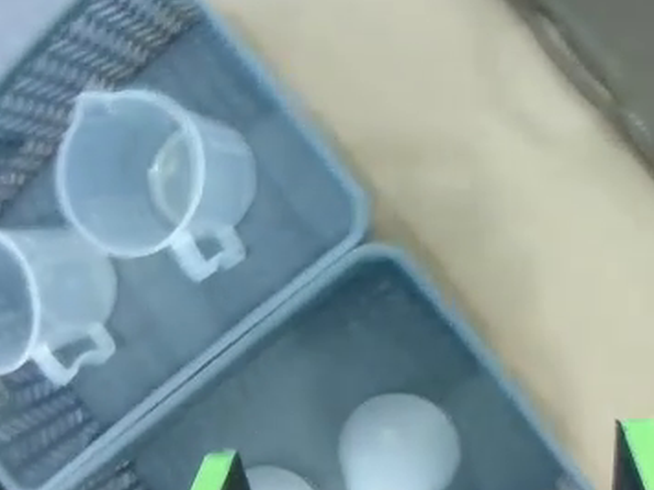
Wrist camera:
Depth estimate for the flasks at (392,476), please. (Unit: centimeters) 37.6 cm.
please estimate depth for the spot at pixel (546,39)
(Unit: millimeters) 401 mm.
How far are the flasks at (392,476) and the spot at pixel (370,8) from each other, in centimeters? 31.8 cm.
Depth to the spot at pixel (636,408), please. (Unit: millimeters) 432 mm.
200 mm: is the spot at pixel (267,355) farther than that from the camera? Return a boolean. True
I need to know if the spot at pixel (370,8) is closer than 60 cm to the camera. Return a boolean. True
